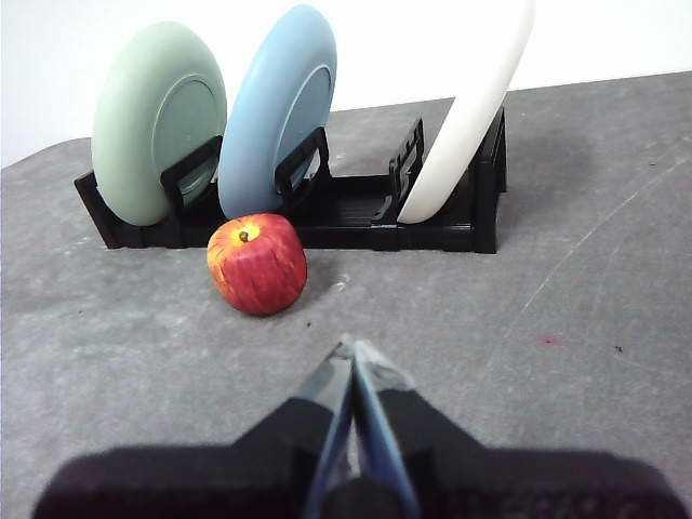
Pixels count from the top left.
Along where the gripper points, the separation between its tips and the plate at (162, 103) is 31.8 cm.
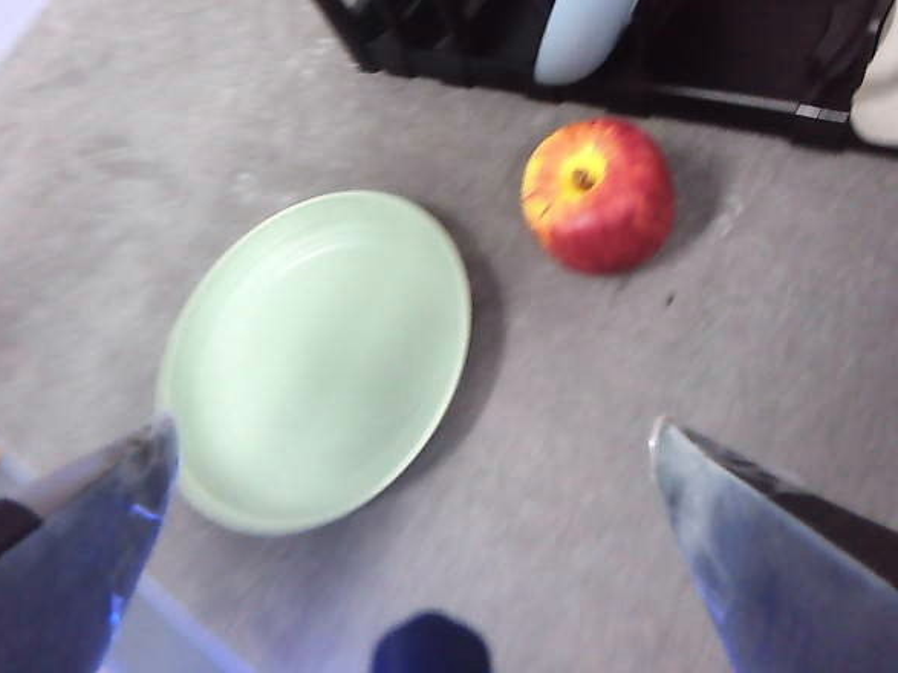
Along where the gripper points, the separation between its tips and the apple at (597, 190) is 19.5 cm.
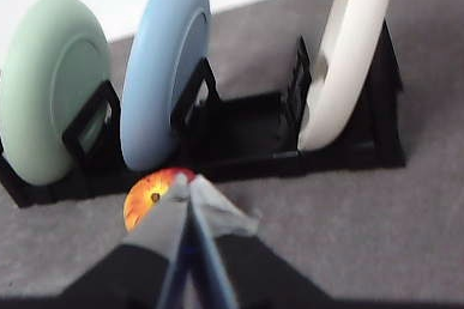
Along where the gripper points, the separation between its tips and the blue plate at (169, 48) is 28.9 cm.
